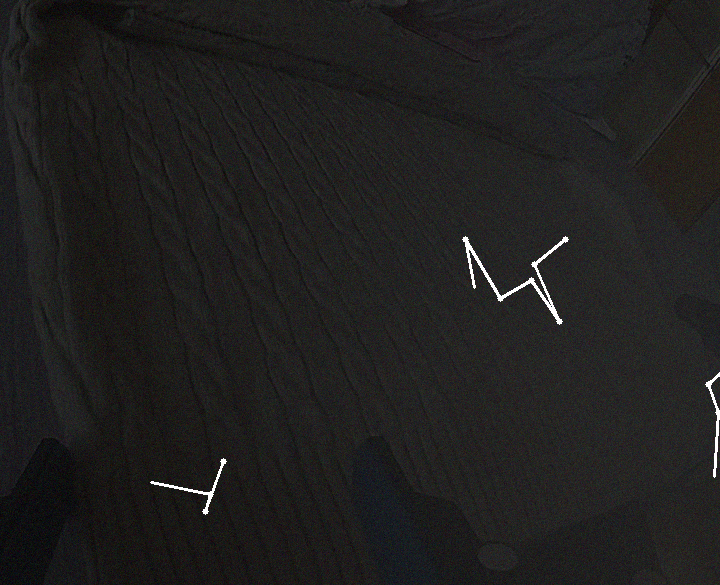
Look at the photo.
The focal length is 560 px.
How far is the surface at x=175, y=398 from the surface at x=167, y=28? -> ~0.217 meters
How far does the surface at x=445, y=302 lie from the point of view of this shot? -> ~0.228 meters
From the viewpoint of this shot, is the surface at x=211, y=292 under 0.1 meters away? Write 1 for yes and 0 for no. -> 0
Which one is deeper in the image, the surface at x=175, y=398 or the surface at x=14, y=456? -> the surface at x=175, y=398
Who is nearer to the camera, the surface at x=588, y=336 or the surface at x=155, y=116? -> the surface at x=155, y=116
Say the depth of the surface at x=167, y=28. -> ~0.259 meters
